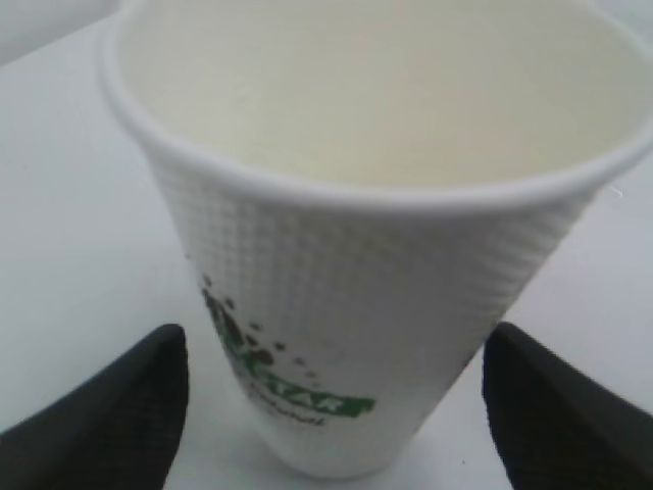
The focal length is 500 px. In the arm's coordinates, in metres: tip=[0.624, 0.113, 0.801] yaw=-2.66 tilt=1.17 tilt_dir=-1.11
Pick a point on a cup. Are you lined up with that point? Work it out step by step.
Cup: pixel (378, 246)
Going straight down, the gripper lands at: (327, 438)
Offset right in the image ≈ 0.002 m
Offset up in the image ≈ -0.018 m (measured parallel to the ground, though from here the point appears above the landing spot)
Image right, in the arm's axes = (cos(yaw), sin(yaw)) = (cos(-2.66), sin(-2.66)) = (-0.886, -0.463)
Image up, in the arm's axes = (-sin(yaw), cos(yaw)) = (0.463, -0.886)
Move = offset right * image right + offset up * image up = 0.002 * (-0.886, -0.463) + (-0.018) * (0.463, -0.886) = (-0.010, 0.015) m
Target = tip + move = (0.624, 0.113) + (-0.010, 0.015) = (0.614, 0.128) m
Distance to move = sqrt((-0.010)^2 + 0.015^2) = 0.018 m
Lined up (within 0.02 m)? 0.018 < 0.02, so yes
